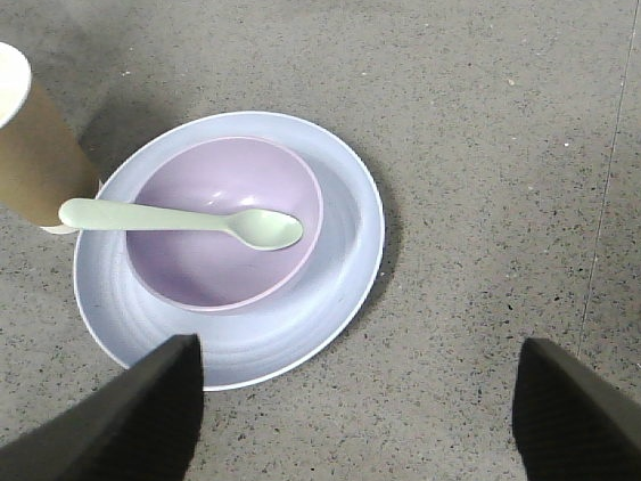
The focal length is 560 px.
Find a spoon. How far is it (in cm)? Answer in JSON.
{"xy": [264, 230], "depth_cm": 40.9}
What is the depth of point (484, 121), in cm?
46.6
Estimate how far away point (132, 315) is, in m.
0.39
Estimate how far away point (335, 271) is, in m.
0.40
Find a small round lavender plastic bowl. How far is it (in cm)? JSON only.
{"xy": [203, 271], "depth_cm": 40.3}
